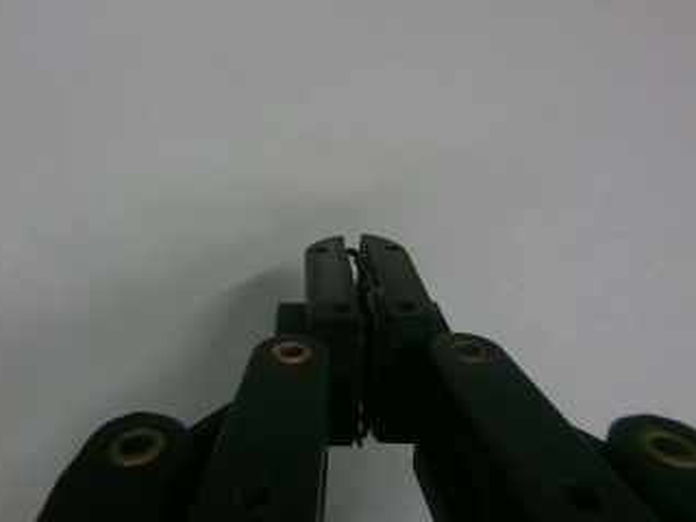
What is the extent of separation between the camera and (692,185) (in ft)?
0.52

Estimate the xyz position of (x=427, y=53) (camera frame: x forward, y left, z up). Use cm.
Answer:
(16.8, -2.8, 7.3)

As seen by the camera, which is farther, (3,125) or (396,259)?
(3,125)

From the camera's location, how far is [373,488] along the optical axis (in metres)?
0.10

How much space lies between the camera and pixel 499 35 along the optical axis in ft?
0.59

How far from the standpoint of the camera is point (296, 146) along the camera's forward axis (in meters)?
0.14

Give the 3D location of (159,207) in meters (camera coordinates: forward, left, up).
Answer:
(0.121, 0.050, 0.014)

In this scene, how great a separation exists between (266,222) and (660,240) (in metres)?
0.12

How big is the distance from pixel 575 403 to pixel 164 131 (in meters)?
0.13

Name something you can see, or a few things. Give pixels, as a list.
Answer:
- ring (366, 294)

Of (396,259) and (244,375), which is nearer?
(244,375)

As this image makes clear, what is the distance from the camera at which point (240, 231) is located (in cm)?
12.3

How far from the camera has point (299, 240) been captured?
0.409ft

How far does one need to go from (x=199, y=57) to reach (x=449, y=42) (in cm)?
8.9

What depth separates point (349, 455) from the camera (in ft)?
0.32

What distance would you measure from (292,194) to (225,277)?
31 millimetres

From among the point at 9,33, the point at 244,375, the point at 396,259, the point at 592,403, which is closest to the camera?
the point at 244,375

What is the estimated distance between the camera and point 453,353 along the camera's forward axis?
0.07 m
